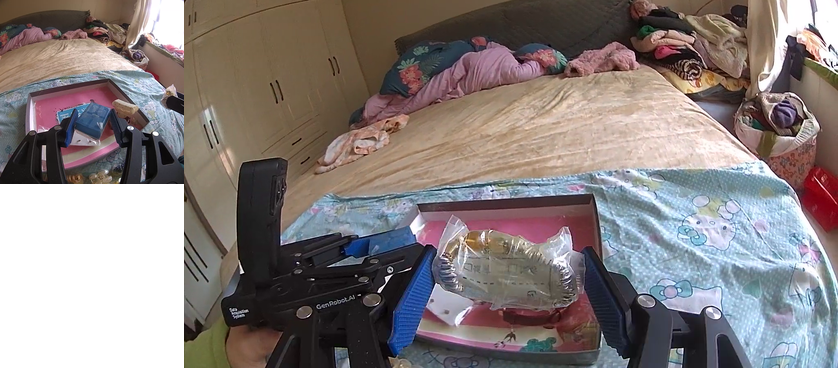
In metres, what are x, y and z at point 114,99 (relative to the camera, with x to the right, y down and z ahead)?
(0.078, 0.028, 0.303)

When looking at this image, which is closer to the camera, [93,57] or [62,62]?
[62,62]

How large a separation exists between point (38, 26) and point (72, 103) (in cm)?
180.0

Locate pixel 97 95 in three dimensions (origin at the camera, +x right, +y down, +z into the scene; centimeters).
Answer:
(1.8, 1.3, 30.7)

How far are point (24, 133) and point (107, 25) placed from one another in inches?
79.76

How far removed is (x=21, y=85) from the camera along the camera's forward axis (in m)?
0.286

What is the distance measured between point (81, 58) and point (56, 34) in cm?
92.1

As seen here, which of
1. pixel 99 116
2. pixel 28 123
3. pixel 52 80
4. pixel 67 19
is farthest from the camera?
pixel 67 19

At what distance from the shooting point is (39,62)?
455 millimetres

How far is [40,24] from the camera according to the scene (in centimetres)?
108.1

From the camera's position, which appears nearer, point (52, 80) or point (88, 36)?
point (52, 80)

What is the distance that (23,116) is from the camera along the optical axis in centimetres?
19.3

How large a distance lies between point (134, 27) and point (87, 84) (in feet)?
5.719

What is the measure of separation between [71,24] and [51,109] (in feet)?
6.036

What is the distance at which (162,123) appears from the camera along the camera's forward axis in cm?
23.2

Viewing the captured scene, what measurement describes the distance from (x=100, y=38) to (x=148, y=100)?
1.402 metres

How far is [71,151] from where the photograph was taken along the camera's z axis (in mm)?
159

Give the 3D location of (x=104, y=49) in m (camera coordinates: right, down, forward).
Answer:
(0.130, -0.433, 0.813)

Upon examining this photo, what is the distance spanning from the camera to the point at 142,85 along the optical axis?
0.405 m

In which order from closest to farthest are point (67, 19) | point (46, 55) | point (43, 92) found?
point (43, 92), point (46, 55), point (67, 19)

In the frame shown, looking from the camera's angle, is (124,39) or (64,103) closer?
(64,103)

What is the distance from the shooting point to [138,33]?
1.221 meters

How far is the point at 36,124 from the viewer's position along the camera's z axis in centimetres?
19.1
